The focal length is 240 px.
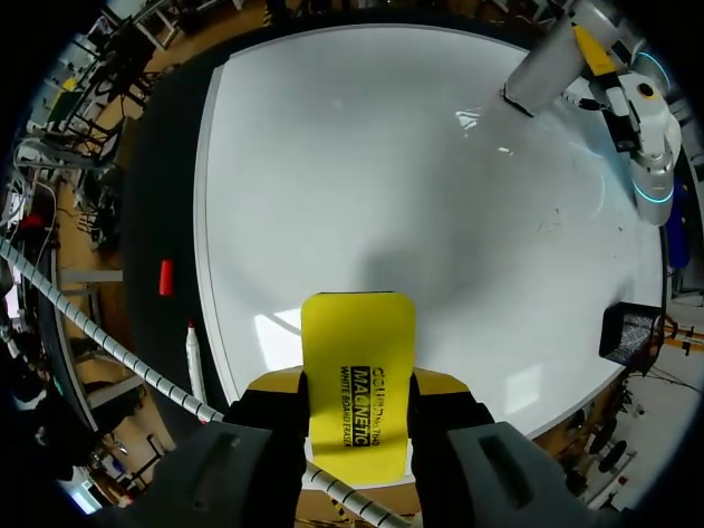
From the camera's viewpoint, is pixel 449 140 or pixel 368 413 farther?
pixel 449 140

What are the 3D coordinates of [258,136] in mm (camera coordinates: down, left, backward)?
(-127, 94, -197)

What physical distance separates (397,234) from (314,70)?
0.690 feet

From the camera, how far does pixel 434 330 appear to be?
0.604 feet

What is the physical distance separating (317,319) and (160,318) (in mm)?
243

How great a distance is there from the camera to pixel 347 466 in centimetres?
8.5

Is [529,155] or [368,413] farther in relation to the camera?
[529,155]

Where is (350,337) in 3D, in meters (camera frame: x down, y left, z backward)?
(0.030, 0.001, -0.094)

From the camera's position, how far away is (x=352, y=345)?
0.306 ft

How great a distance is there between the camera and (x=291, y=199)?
0.632ft

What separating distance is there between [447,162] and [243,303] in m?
0.223

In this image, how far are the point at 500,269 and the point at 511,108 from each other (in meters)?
0.198

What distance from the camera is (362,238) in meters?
0.189

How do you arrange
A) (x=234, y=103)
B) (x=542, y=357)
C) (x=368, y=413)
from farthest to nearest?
(x=234, y=103), (x=542, y=357), (x=368, y=413)

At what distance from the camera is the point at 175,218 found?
203 mm

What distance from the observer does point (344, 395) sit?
0.091m

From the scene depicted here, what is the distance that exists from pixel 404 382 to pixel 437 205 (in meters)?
0.148

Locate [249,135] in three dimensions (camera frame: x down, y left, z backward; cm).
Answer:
(-13.0, 10.5, -19.7)

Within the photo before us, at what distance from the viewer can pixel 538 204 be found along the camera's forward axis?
182mm

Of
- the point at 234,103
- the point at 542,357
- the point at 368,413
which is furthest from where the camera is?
the point at 234,103

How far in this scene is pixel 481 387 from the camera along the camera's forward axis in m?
0.180

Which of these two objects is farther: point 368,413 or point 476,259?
point 476,259

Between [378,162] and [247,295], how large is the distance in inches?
6.43
